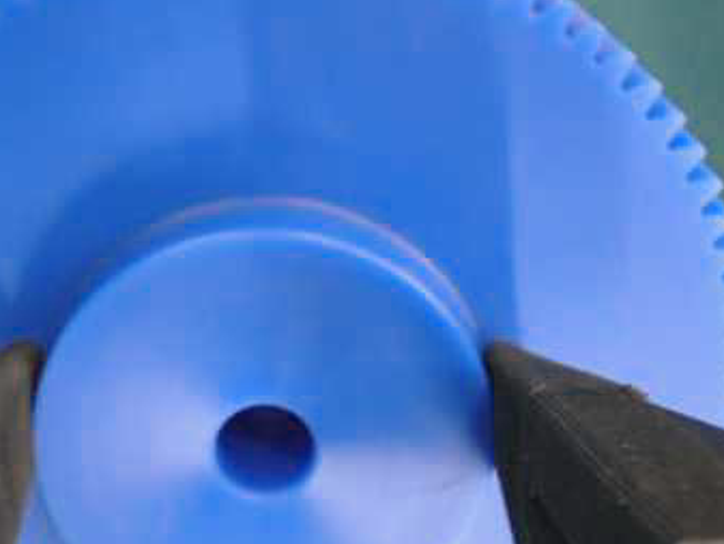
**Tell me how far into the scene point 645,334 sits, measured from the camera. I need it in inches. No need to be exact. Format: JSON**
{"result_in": 7}

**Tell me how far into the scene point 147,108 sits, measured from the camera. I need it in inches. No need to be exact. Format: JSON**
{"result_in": 6}

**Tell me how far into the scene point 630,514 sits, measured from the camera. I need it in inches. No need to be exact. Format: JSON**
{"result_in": 4}

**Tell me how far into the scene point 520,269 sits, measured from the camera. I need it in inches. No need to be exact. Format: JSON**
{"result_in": 7}

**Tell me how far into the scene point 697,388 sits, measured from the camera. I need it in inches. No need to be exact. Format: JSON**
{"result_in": 7}

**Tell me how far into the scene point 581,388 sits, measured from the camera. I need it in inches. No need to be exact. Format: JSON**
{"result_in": 6}

